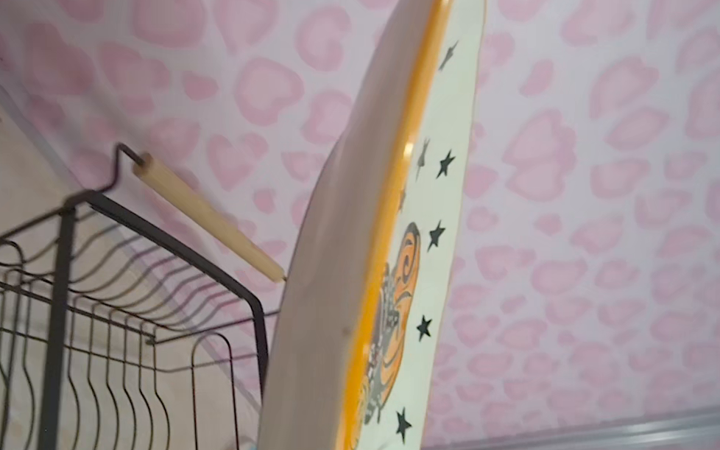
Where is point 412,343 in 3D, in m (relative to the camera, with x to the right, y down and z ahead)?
(0.016, 0.037, 0.166)

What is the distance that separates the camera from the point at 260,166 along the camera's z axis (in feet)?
1.877

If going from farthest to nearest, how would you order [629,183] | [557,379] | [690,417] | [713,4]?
[690,417] → [557,379] → [629,183] → [713,4]

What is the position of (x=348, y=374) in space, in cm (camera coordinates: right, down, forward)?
(-0.2, 1.9, 6.7)

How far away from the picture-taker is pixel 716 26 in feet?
1.779

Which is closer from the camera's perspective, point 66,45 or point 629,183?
point 66,45

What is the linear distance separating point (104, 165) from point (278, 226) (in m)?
0.223

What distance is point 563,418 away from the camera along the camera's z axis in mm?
977

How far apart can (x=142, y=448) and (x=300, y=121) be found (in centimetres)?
38.8

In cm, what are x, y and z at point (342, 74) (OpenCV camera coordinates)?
(-2.3, -14.2, 51.8)

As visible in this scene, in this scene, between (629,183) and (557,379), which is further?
(557,379)

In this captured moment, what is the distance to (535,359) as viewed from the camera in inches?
33.80

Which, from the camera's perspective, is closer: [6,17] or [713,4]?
[6,17]

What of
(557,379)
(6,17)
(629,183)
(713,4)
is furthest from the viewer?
(557,379)

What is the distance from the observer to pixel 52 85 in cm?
47.8

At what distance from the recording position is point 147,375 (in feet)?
1.844

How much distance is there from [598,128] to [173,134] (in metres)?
0.467

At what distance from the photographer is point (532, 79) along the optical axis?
0.552 metres

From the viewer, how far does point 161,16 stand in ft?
1.492

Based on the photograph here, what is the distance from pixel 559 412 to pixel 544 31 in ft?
2.252

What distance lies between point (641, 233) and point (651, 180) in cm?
8.2

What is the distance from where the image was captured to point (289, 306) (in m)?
0.086

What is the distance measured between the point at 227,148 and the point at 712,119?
0.523 m
